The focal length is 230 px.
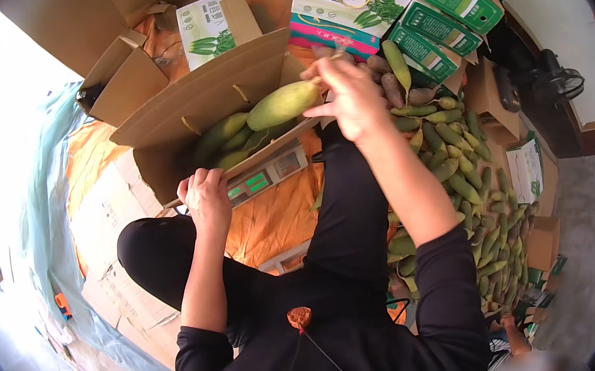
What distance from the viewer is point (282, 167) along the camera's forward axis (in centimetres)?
71.5

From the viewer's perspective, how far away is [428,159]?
780 mm

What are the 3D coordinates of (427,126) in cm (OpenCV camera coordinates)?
(53.2, -23.7, 78.5)

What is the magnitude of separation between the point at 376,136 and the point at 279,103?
0.16m

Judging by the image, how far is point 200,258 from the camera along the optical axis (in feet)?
1.07

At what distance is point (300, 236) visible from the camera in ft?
2.49

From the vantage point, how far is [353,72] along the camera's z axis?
0.25m

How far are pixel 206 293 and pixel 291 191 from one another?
1.625ft

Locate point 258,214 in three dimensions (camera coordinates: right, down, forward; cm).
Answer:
(-12.9, 9.8, 74.6)

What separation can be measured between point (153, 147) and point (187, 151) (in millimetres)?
103

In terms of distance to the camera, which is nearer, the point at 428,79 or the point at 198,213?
the point at 198,213

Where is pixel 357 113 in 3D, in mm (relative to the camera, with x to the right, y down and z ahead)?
(68, -81, 239)

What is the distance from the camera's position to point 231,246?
734 mm

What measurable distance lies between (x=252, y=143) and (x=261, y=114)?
210 millimetres

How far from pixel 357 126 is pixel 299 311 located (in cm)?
26.6

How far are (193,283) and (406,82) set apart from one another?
34.11 inches

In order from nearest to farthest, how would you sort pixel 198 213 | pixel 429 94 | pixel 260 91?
pixel 198 213 < pixel 260 91 < pixel 429 94

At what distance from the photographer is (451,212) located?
25.3 cm

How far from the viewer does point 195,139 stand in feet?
1.66

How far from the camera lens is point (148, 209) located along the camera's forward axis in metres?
0.69

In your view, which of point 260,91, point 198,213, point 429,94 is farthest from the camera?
point 429,94

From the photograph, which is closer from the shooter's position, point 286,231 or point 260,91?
point 260,91
